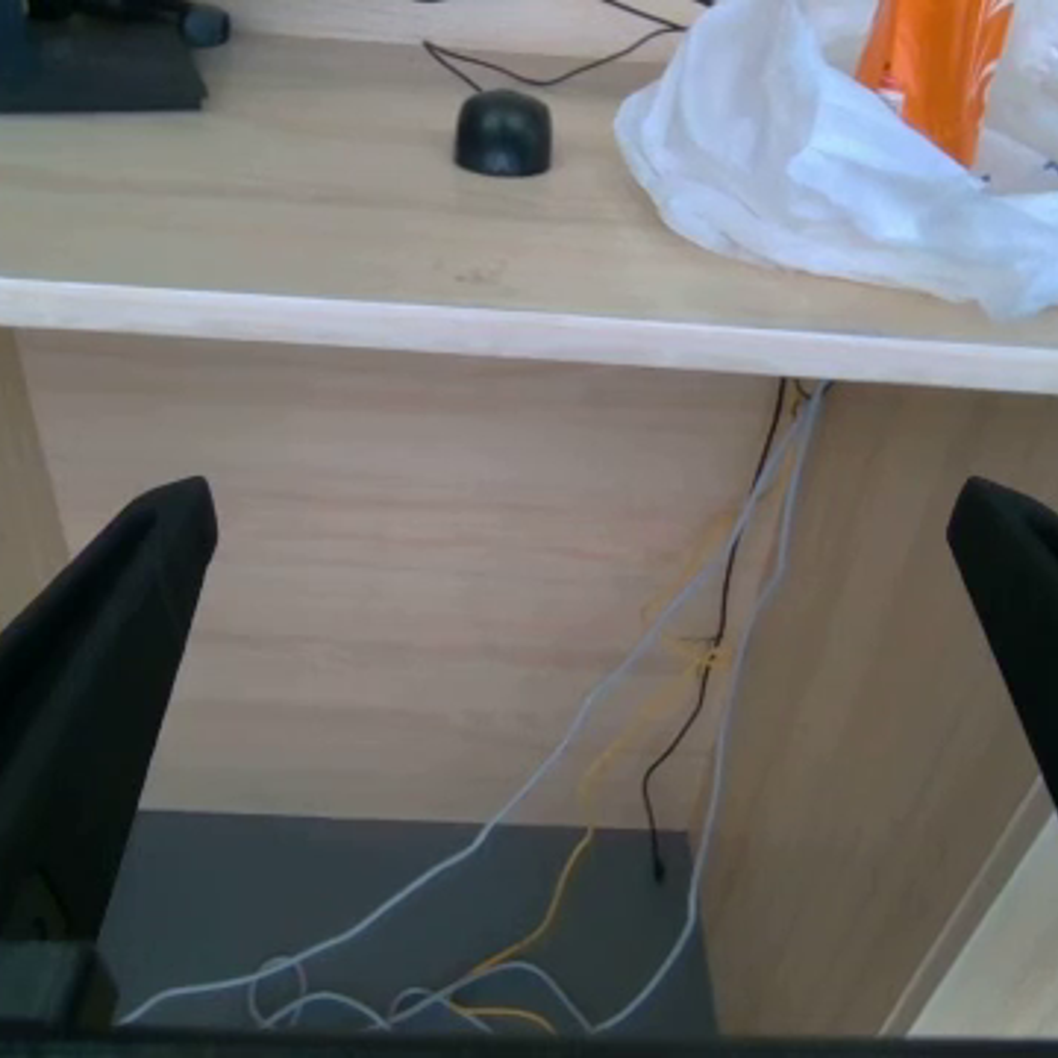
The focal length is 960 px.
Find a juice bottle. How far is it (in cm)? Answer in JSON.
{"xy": [933, 60], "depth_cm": 44.4}
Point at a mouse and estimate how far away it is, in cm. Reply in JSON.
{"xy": [504, 130], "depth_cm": 48.7}
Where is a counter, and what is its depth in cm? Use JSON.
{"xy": [168, 280], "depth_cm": 37.6}
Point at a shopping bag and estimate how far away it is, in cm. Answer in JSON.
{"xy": [962, 177], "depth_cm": 31.7}
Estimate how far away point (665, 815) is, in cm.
124.0
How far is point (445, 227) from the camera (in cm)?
43.3
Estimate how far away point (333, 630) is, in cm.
108.1
